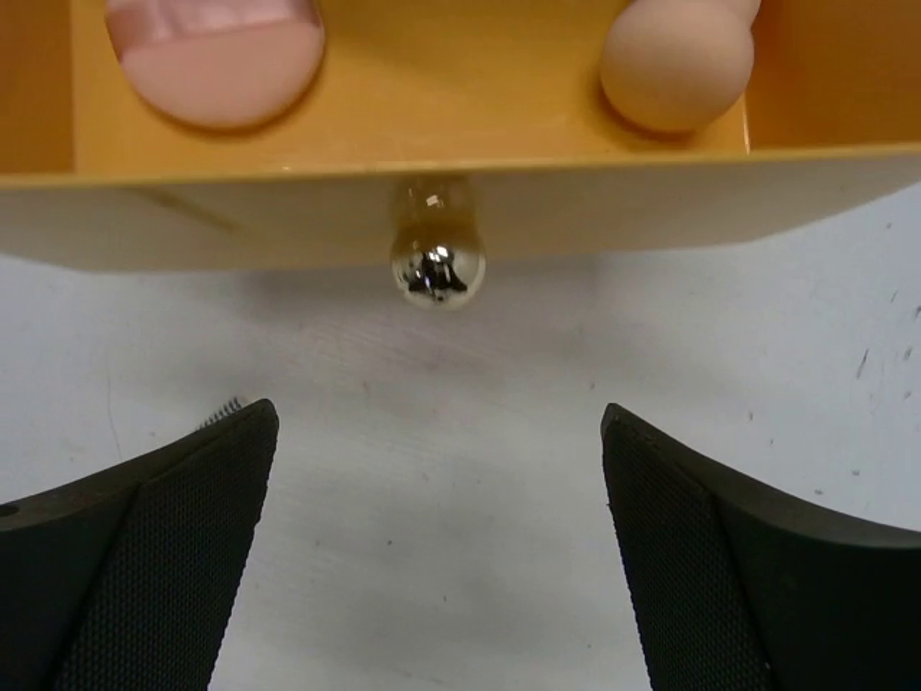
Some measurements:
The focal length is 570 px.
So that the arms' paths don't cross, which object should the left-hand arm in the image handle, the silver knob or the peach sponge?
The silver knob.
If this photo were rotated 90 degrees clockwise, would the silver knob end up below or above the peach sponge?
Above.
